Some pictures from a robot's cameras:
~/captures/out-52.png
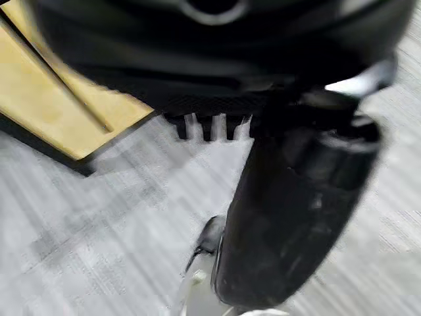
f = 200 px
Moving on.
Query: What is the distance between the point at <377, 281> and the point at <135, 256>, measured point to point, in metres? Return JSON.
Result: {"result_m": 0.701}
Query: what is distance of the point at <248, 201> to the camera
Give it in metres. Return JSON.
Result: {"result_m": 0.063}
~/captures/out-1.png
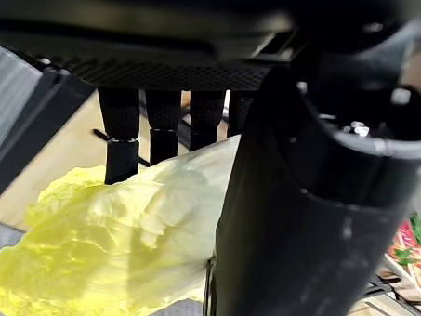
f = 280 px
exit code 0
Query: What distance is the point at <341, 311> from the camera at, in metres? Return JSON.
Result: {"result_m": 0.069}
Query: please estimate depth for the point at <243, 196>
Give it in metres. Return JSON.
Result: {"result_m": 0.066}
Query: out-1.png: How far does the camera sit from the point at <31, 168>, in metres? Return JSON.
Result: {"result_m": 0.480}
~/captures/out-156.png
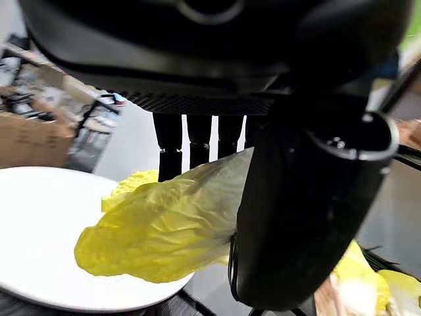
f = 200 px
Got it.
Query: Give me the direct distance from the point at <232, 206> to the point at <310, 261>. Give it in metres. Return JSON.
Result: {"result_m": 0.055}
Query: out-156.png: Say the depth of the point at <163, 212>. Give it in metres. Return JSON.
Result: {"result_m": 0.113}
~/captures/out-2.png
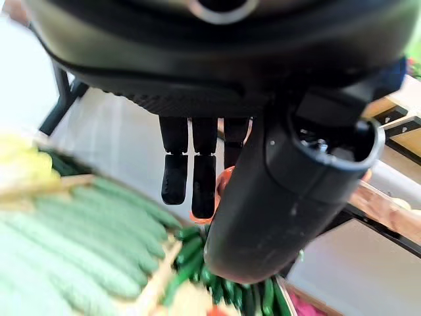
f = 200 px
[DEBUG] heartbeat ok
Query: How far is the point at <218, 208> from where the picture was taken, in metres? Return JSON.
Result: {"result_m": 0.081}
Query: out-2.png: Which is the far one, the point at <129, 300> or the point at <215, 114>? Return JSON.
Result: {"result": "point at <129, 300>"}
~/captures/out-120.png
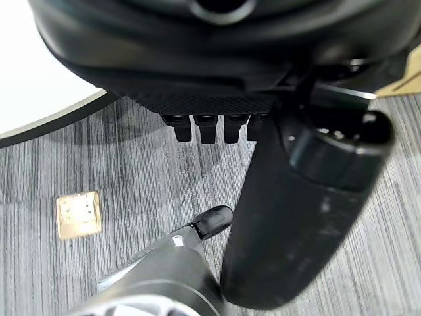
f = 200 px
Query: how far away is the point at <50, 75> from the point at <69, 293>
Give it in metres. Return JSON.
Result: {"result_m": 0.606}
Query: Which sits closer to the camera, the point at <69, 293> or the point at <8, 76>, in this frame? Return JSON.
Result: {"result": "point at <8, 76>"}
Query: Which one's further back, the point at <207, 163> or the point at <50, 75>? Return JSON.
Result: {"result": "point at <207, 163>"}
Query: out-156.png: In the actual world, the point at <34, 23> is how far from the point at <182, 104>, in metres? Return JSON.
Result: {"result_m": 0.046}
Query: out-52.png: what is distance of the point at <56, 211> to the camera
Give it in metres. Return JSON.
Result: {"result_m": 0.611}
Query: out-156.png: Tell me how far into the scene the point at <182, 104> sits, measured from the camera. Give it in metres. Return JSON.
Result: {"result_m": 0.081}
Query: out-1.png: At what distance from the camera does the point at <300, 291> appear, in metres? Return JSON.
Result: {"result_m": 0.064}
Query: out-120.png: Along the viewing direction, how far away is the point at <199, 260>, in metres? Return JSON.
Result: {"result_m": 0.165}
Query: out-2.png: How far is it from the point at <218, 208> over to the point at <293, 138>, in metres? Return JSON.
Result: {"result_m": 0.043}
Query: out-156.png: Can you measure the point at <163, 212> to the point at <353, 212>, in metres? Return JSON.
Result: {"result_m": 0.092}
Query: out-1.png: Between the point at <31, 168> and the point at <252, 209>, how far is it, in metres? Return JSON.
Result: {"result_m": 0.529}
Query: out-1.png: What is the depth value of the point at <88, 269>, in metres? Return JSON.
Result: {"result_m": 0.119}
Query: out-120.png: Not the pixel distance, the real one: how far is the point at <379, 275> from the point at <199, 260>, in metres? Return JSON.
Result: {"result_m": 0.668}
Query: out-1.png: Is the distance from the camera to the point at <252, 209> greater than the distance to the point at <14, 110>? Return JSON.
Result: {"result": false}
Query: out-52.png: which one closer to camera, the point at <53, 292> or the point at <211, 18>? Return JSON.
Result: {"result": "point at <211, 18>"}
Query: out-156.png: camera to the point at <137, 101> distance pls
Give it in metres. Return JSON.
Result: {"result_m": 0.079}
